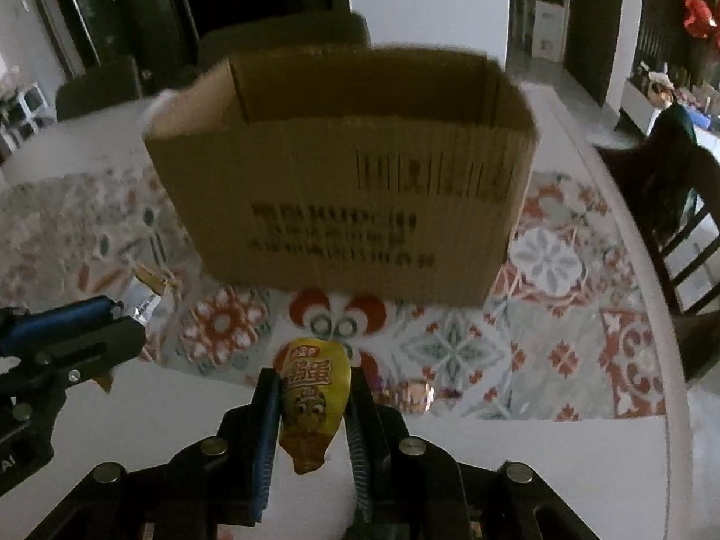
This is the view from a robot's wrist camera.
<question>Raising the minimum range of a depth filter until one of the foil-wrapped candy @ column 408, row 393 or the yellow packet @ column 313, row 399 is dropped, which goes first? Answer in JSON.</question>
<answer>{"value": "the yellow packet"}</answer>
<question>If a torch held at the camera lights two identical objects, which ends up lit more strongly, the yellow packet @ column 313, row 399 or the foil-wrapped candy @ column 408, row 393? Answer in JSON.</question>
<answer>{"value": "the yellow packet"}</answer>
